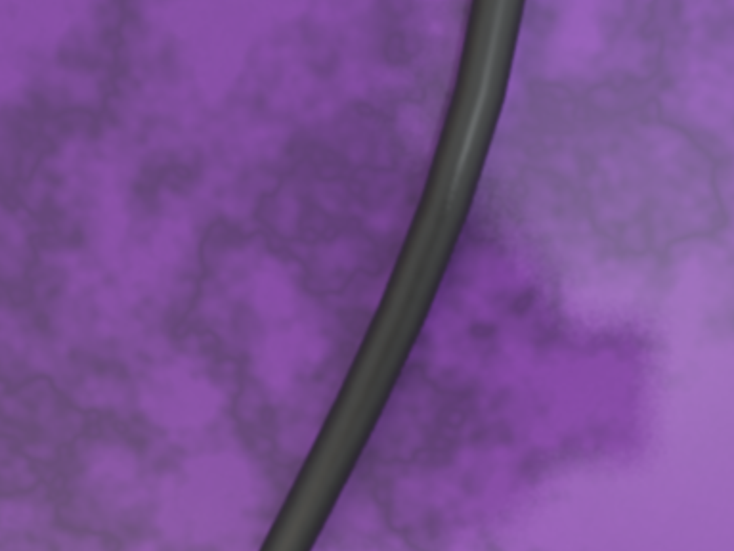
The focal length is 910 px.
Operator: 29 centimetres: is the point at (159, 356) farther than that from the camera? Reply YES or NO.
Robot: NO
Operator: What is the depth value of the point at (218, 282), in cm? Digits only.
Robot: 12.3
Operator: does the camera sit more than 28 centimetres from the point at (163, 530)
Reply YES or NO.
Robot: NO
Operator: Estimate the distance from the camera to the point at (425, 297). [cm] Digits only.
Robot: 11.3
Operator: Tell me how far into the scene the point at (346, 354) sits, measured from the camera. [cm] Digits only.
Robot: 12.2
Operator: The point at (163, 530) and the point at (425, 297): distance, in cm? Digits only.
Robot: 5.1
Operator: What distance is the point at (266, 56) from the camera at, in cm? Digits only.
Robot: 11.7
